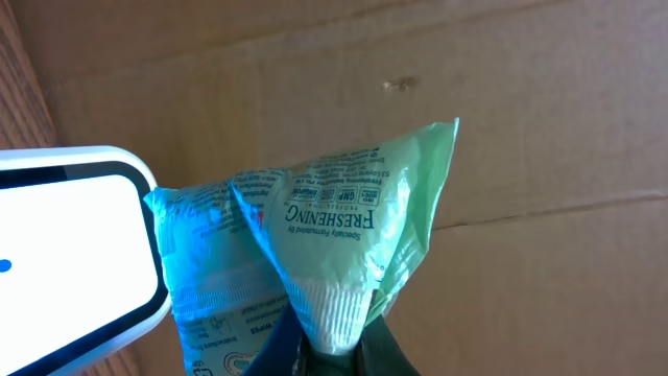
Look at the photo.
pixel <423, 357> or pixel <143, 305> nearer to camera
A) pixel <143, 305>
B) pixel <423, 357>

A

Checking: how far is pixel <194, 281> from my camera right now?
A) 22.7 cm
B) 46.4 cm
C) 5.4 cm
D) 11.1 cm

D

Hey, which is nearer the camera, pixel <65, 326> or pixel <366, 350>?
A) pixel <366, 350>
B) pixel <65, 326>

A

